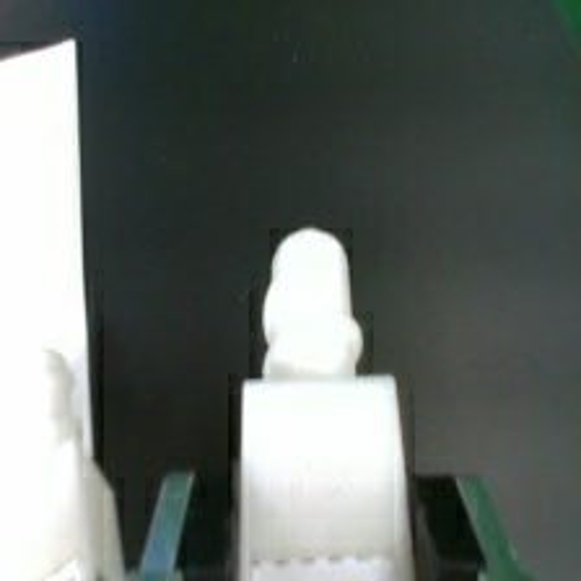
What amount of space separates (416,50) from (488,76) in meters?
0.034

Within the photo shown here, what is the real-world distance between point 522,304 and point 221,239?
0.115m

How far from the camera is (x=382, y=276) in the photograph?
0.514 feet

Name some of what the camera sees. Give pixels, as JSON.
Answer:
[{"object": "white leg", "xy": [322, 481]}]

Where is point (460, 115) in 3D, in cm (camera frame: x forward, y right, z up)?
(18.2, 7.3, 4.3)

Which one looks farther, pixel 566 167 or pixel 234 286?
pixel 566 167

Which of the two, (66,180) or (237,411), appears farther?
(66,180)

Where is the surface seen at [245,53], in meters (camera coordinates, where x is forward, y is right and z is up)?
(0.191, -0.023, 0.061)

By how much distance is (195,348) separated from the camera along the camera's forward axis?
146mm

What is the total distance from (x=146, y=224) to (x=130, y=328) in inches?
1.02

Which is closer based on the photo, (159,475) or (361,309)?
(159,475)

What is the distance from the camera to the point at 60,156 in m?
0.170

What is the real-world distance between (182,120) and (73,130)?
0.045 meters

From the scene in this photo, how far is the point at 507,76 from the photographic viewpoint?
0.191 metres

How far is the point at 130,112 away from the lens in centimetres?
17.8

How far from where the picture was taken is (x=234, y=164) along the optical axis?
0.561ft

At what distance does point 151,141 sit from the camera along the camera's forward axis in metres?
0.174

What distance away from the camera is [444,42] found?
0.645 ft
